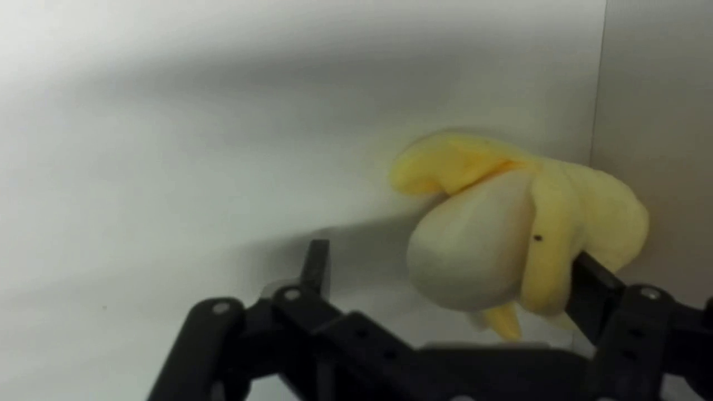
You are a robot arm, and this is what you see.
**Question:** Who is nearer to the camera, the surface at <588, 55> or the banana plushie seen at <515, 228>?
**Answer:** The banana plushie seen at <515, 228>

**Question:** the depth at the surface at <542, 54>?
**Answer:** About 18.2 cm

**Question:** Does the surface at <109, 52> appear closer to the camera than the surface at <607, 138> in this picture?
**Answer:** Yes

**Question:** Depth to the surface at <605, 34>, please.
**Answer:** About 18.8 cm

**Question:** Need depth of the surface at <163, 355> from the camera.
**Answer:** About 16.8 cm

